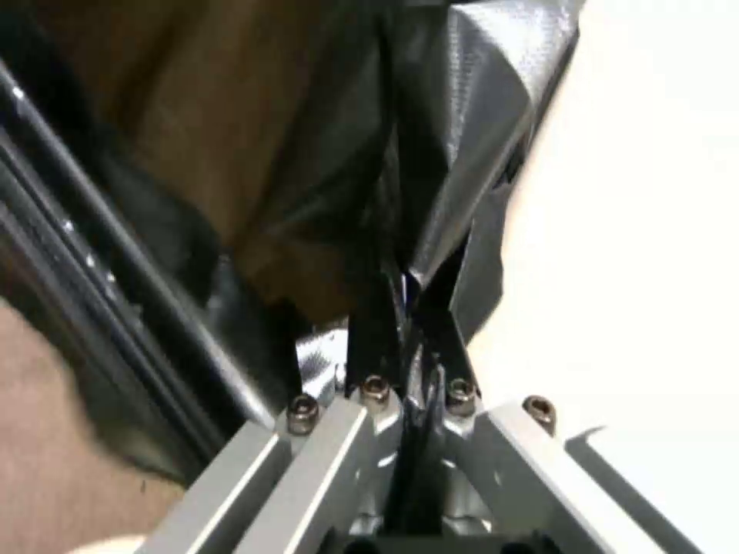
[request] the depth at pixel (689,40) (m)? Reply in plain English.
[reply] Roughly 0.352 m from the viewpoint.
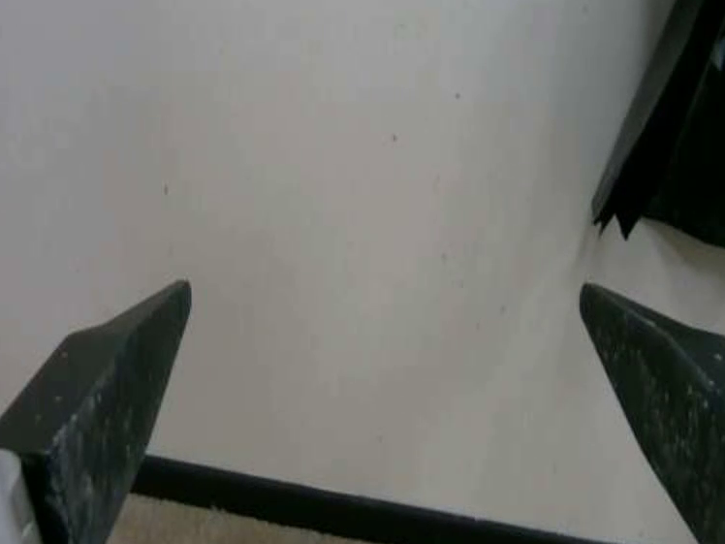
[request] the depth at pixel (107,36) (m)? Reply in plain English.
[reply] Roughly 0.517 m from the viewpoint.
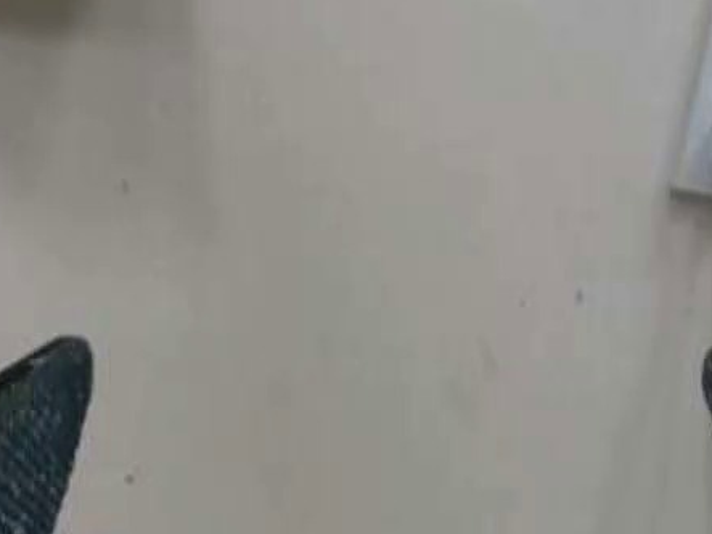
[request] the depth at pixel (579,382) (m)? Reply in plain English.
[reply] Roughly 0.496 m from the viewpoint.
